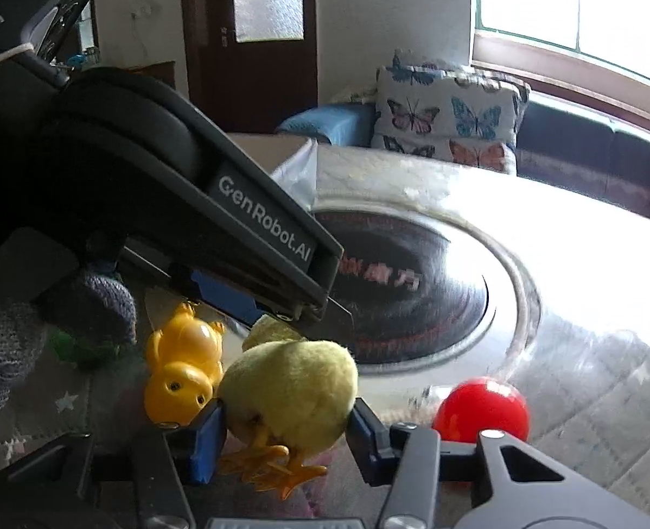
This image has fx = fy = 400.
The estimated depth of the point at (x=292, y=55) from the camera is 218 cm.
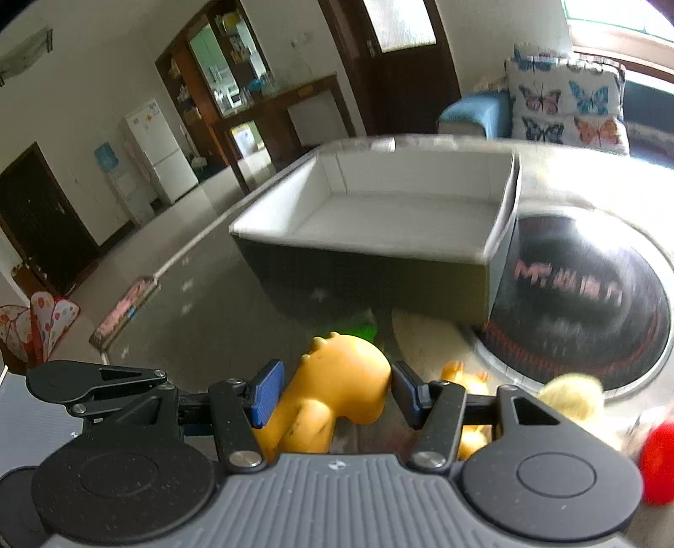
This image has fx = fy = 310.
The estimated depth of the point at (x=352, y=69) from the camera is 195 cm.
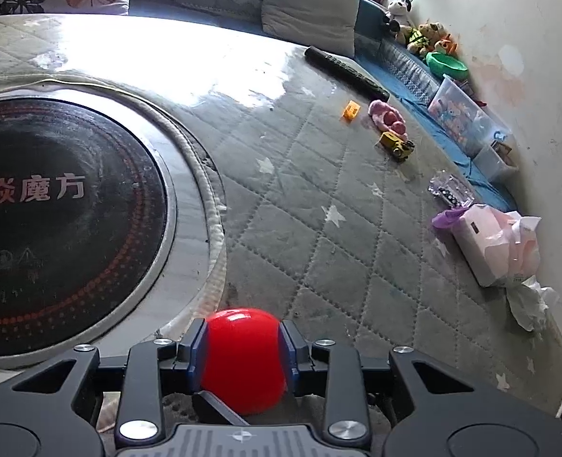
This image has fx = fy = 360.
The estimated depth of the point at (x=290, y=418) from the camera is 17 cm.
